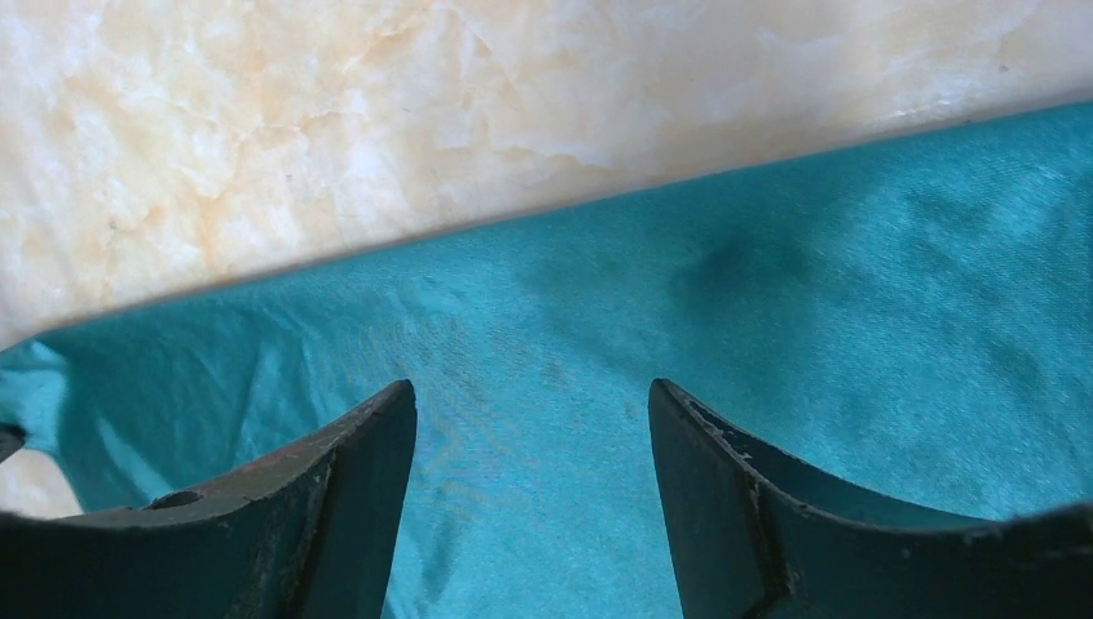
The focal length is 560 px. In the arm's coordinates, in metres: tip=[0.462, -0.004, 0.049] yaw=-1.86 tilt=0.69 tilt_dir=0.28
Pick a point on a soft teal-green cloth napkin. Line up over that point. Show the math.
Soft teal-green cloth napkin: pixel (848, 289)
Spot straight below the gripper: (570, 353)
Offset right in the image ≈ 0.073 m
Offset up in the image ≈ 0.030 m
Image right, in the arm's axes = (cos(yaw), sin(yaw)) = (cos(-1.86), sin(-1.86)) = (-0.285, -0.958)
Image up, in the arm's axes = (-sin(yaw), cos(yaw)) = (0.958, -0.285)
Move = offset right × image right + offset up × image up = 0.073 × (-0.285, -0.958) + 0.030 × (0.958, -0.285) = (0.008, -0.078) m
Target = tip + move = (0.462, -0.004) + (0.008, -0.078) = (0.470, -0.082) m
Distance to move = √(0.008² + (-0.078)²) = 0.078 m
Lined up to begin with (within 0.02 m)? 0.078 ≥ 0.02, so no
